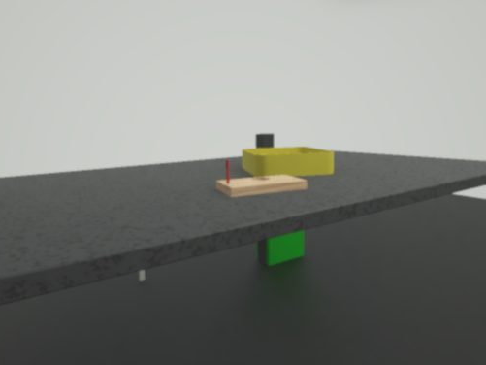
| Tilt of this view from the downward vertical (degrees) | 80 |
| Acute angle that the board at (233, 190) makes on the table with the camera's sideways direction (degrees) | 22 |
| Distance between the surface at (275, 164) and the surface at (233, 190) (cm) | 26.5 |
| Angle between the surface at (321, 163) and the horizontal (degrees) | 90 |
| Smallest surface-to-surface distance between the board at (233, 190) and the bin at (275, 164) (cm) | 8.4 |
